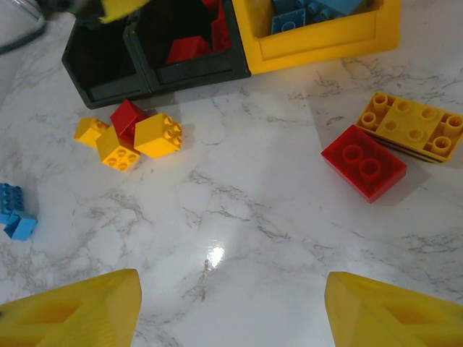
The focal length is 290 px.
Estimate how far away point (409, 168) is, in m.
0.20
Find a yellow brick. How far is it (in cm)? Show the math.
Position in the image: (118, 155)
Endpoints: (100, 136), (129, 166)
Size in the image = sqrt((129 - 100)**2 + (166 - 136)**2) = 42 px
Physical size ~ 4.9 cm
Depth = focal length * physical size / size in the image = 290 * 4.9 / 42 = 33.8 cm
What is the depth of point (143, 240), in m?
0.30
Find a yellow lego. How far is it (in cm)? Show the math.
Position in the image: (425, 131)
Endpoints: (402, 152), (417, 102)
Size in the image = sqrt((417 - 402)**2 + (152 - 102)**2) = 52 px
Physical size ~ 3.5 cm
Depth = focal length * physical size / size in the image = 290 * 3.5 / 52 = 19.5 cm
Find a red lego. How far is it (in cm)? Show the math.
Position in the image: (365, 164)
Endpoints: (338, 137), (391, 186)
Size in the image = sqrt((391 - 338)**2 + (186 - 137)**2) = 72 px
Physical size ~ 4.9 cm
Depth = focal length * physical size / size in the image = 290 * 4.9 / 72 = 19.7 cm
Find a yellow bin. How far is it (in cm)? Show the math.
Position in the image: (367, 32)
Endpoints: (241, 36), (398, 36)
Size in the image = 398 - 241 = 157 px
Physical size ~ 12.2 cm
Depth = focal length * physical size / size in the image = 290 * 12.2 / 157 = 22.5 cm
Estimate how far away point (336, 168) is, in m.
0.21
